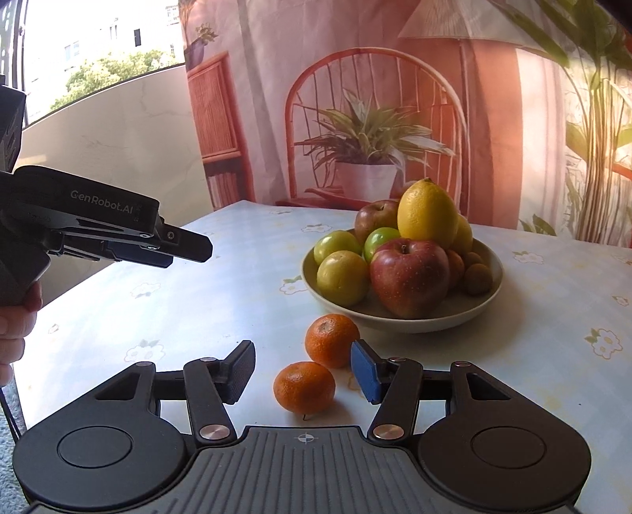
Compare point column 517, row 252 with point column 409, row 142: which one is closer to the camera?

point column 517, row 252

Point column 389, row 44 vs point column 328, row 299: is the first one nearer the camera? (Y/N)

N

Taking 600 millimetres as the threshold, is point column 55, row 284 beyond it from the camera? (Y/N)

Y

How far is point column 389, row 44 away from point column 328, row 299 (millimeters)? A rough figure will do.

500 millimetres

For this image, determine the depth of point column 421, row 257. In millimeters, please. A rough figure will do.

195 millimetres

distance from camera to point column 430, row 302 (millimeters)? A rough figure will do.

192 millimetres

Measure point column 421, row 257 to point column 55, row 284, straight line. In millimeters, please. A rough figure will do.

1270 millimetres

